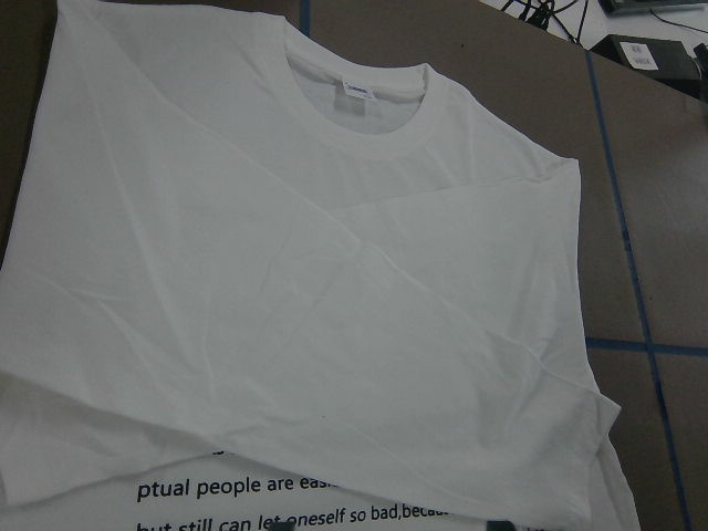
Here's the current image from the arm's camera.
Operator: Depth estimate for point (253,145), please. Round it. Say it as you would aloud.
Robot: sixteen inches
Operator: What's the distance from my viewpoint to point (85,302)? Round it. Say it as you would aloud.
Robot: twelve inches
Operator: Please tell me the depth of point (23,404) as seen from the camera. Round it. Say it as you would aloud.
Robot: eleven inches
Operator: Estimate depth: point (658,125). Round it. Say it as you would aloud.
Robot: twenty-eight inches
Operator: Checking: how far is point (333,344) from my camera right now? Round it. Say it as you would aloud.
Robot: fifteen inches
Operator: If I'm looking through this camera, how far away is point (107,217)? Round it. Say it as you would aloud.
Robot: thirteen inches
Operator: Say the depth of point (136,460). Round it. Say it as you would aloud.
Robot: twelve inches
